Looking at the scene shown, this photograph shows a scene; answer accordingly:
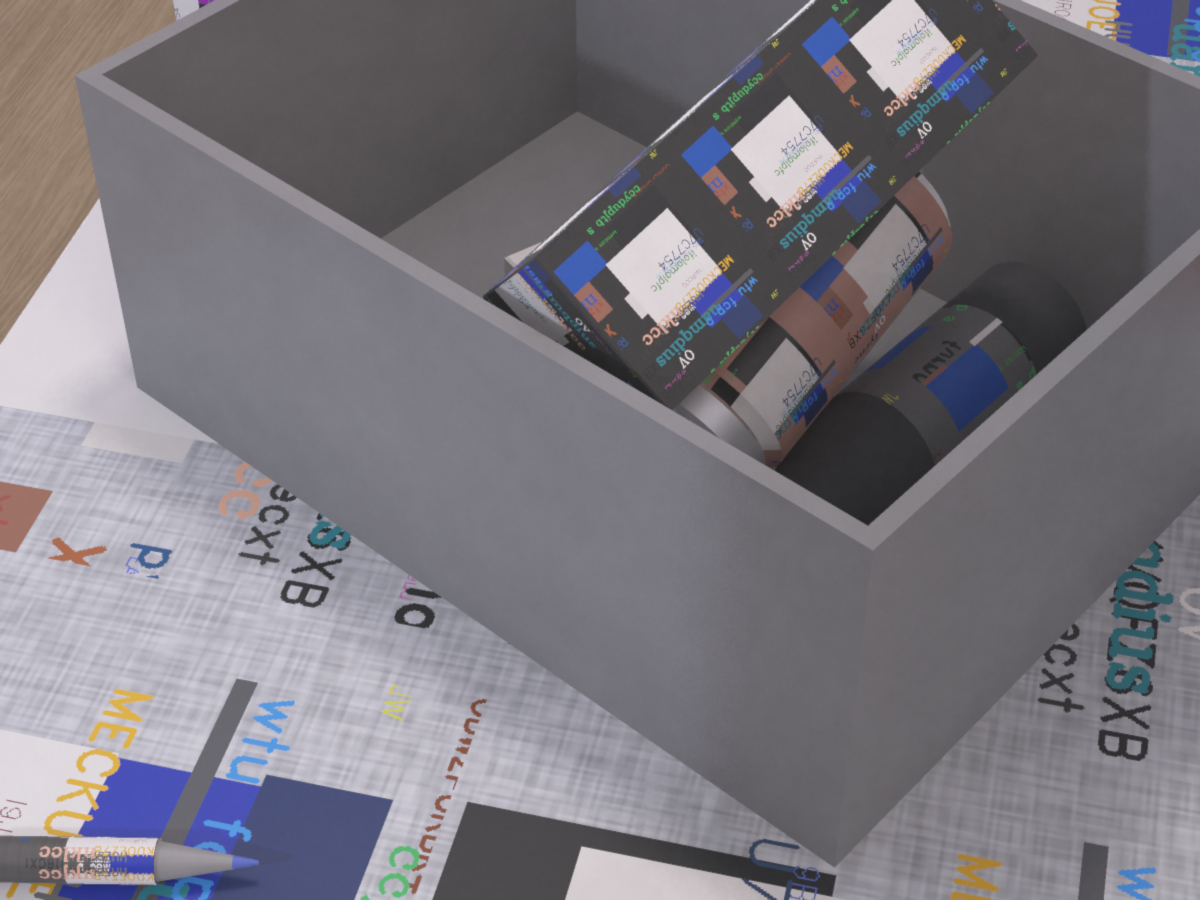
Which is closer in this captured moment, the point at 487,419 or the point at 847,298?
the point at 487,419

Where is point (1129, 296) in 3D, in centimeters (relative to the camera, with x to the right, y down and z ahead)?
(18.9, -5.5, 78.3)

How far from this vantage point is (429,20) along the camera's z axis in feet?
3.371

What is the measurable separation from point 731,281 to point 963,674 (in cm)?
17.4

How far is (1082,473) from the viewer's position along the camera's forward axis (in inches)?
32.12

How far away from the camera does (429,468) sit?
859mm

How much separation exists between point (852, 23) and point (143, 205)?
0.994ft

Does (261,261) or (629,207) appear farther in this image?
(261,261)

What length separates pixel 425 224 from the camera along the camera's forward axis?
3.561ft

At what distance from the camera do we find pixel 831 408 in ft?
2.971

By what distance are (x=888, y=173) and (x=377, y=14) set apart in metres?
0.299

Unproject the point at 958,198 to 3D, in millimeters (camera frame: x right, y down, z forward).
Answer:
(164, -115, 1000)

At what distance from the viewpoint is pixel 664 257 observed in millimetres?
772

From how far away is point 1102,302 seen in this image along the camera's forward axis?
0.973 metres

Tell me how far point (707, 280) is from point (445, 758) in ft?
0.711

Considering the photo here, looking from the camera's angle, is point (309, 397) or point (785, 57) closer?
point (785, 57)

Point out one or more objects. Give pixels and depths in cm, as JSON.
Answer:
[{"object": "box", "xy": [760, 185], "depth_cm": 78.8}]

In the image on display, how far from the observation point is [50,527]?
0.939m
